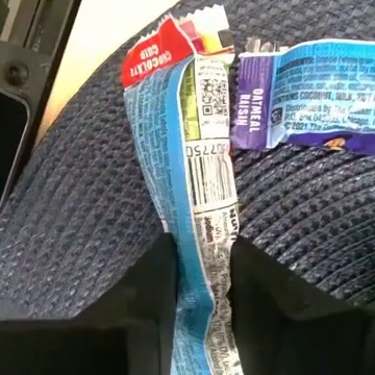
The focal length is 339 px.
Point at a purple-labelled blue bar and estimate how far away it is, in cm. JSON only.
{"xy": [358, 87], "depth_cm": 9.4}
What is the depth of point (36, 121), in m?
0.123
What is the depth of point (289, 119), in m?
0.100
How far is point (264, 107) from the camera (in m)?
0.103
